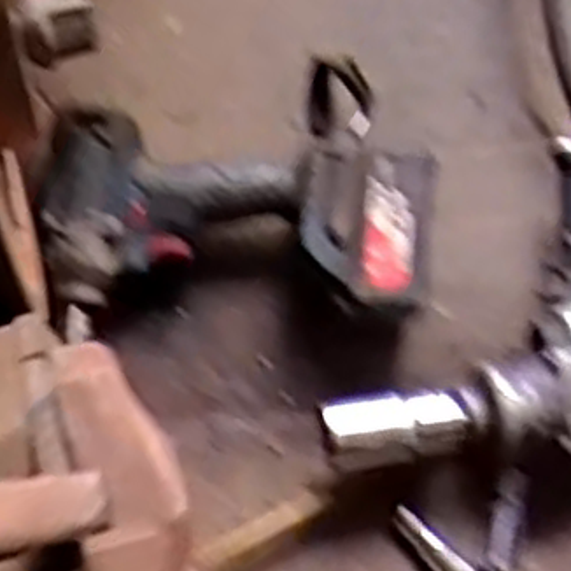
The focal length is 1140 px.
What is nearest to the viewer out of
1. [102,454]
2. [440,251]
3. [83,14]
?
[102,454]

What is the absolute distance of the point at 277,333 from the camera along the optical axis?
2.436ft

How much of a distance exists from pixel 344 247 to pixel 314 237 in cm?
1.9

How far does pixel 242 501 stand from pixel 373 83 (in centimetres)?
29.5

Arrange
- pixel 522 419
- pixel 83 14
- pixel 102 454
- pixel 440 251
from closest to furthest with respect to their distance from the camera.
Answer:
pixel 102 454 < pixel 83 14 < pixel 522 419 < pixel 440 251

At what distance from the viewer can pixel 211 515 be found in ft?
2.298

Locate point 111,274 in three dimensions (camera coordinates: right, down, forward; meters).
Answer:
(-0.106, -0.007, 0.690)

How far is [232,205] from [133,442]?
513mm

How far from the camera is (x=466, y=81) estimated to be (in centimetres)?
81.8

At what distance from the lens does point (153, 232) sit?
0.700 meters

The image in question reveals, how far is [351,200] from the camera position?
0.695 m

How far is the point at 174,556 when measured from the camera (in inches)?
8.14

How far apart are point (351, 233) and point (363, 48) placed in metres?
0.167

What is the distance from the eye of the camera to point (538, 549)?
729 millimetres

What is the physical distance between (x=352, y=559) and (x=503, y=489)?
100mm

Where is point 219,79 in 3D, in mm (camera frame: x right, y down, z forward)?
(-45, -141, 790)

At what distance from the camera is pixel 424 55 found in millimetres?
818

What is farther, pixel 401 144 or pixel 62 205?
pixel 401 144

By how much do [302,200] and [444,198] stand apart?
0.381 ft

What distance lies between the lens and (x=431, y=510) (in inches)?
28.41

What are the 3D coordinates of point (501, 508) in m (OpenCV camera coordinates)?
(0.129, 0.134, 0.699)

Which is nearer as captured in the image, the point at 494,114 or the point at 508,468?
the point at 508,468

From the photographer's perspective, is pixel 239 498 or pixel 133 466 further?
pixel 239 498
